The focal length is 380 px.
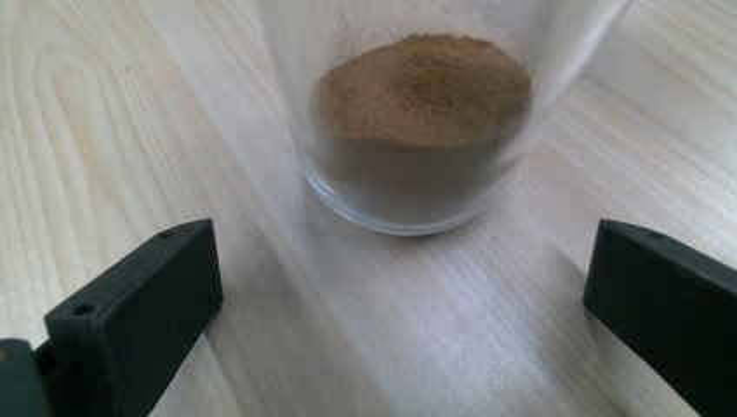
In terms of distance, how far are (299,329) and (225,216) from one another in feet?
0.17

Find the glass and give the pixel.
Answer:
[418,112]

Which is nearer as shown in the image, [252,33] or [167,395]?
[167,395]

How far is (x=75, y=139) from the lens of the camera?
160 millimetres

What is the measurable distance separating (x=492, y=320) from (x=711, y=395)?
0.197 ft

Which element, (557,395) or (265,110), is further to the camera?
(265,110)

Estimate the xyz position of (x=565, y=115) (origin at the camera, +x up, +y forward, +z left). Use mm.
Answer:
(39, 160, -84)

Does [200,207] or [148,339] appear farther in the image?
[200,207]

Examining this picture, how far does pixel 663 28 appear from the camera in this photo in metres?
0.18

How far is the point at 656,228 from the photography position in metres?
0.14

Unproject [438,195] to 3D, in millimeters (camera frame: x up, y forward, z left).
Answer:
(4, 115, -22)

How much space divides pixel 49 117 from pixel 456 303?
0.19 m

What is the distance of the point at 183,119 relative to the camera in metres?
0.16

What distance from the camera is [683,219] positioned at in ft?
0.45

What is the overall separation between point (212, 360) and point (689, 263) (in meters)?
0.12

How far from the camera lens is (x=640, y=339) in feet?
0.26

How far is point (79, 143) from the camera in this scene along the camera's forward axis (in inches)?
6.28

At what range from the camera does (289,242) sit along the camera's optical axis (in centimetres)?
13.7
